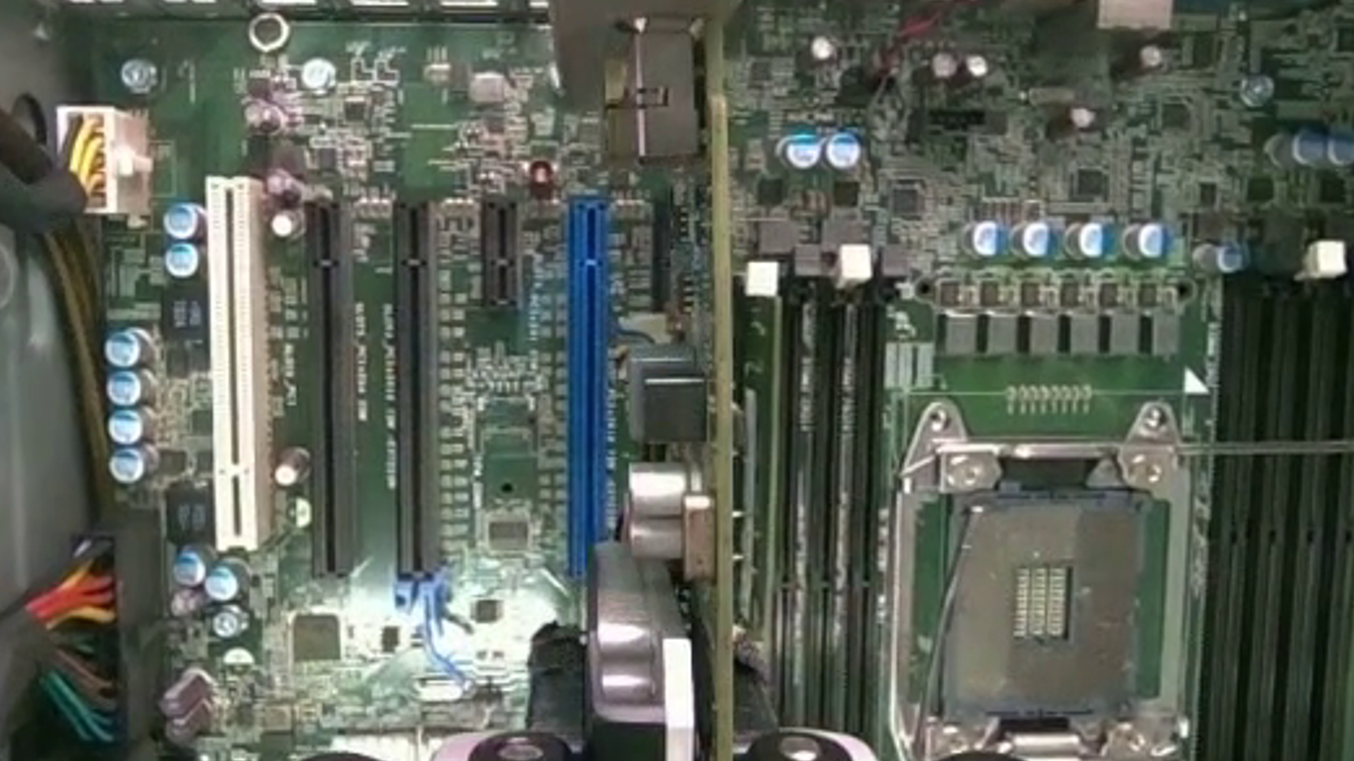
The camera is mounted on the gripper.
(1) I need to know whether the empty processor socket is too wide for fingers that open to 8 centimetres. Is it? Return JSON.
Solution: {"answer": false}
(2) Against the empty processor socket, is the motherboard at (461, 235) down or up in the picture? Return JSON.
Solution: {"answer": "up"}
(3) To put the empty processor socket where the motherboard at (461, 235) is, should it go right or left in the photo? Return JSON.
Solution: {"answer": "left"}
